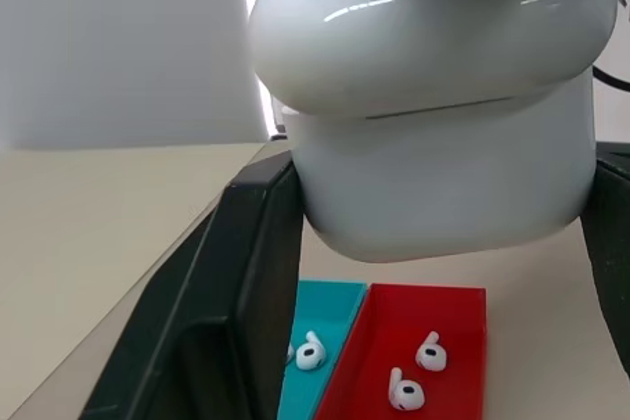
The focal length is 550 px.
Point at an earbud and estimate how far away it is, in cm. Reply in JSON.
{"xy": [432, 354], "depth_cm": 32.8}
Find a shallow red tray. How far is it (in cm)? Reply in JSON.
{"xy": [398, 315], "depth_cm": 35.4}
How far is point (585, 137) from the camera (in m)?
0.09
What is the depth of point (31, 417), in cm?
33.0
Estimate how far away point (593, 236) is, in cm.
9.3
